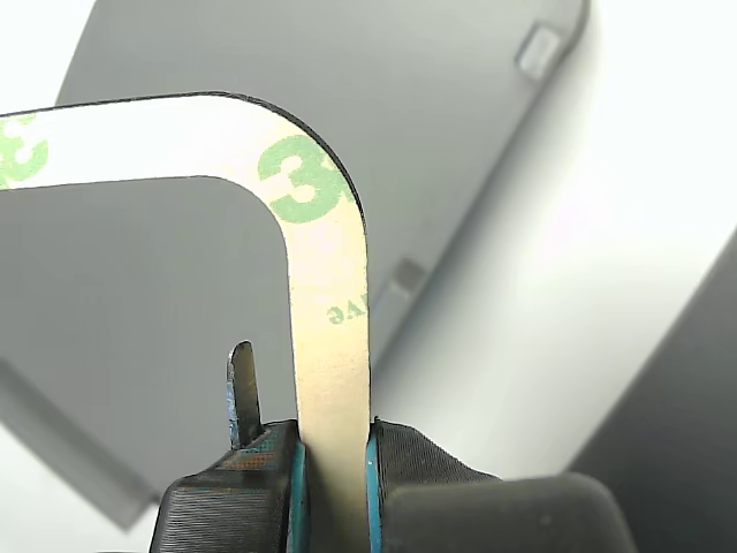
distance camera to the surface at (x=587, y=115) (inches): 9.8
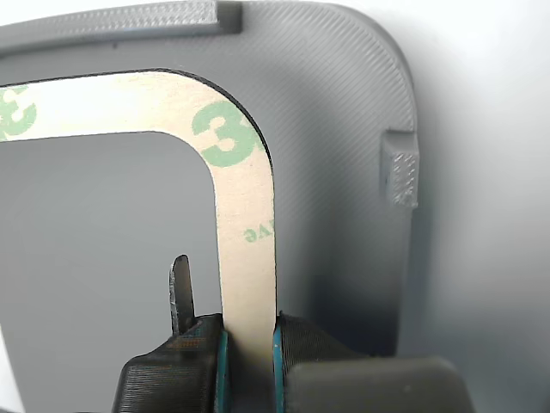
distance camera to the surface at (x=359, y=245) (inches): 6.2
